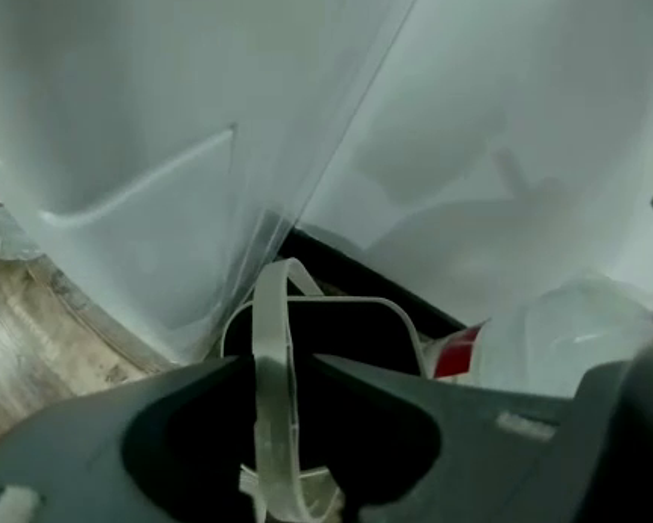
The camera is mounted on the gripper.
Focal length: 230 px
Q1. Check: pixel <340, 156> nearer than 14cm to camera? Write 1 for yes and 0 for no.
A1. 0

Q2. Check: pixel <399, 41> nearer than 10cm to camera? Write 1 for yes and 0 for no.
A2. 0

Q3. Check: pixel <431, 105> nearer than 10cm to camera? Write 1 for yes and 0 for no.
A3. 0

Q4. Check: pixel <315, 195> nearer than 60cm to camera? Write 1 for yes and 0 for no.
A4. 1

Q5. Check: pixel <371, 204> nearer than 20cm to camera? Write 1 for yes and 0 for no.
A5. 0

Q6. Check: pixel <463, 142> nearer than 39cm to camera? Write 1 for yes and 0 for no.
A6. 1

